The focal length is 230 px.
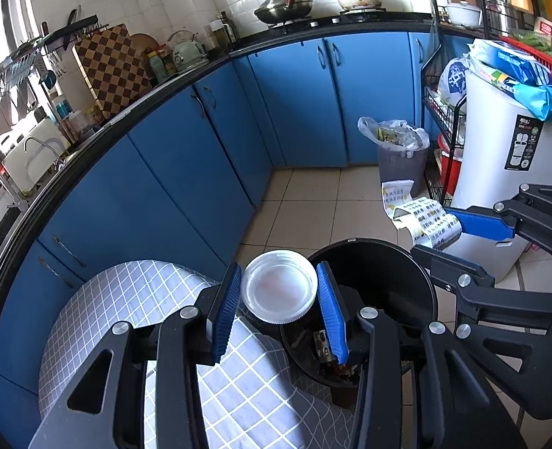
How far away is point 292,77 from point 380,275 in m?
0.960

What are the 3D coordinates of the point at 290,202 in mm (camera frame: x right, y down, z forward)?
(76, -116, 1248)

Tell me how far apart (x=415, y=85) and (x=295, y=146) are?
73.6 cm

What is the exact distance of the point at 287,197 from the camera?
1.279 metres

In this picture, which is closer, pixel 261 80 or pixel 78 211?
pixel 78 211

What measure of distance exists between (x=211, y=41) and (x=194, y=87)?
70.7cm

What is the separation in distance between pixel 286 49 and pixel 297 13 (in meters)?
0.296

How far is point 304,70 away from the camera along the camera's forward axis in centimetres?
89.1

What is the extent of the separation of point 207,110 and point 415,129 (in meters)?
0.877

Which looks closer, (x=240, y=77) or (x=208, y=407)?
(x=208, y=407)

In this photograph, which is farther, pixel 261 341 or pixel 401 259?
pixel 401 259

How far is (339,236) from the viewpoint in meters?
1.022

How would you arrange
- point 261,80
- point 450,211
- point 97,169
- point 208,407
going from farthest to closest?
point 261,80 > point 97,169 > point 208,407 > point 450,211

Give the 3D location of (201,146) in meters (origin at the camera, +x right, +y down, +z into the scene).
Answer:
(-0.283, -0.292, 0.820)

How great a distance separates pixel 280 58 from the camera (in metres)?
0.875

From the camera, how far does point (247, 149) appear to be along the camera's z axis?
112.6cm

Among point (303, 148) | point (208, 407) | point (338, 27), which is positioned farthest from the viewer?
point (303, 148)

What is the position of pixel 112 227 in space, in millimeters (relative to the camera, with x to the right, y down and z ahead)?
(-429, 13, 505)

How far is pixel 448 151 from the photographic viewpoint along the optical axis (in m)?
0.598

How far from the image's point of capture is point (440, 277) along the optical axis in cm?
10.1

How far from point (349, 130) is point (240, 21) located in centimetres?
108.1

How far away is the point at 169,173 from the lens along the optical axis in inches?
27.10

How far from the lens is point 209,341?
6.9cm
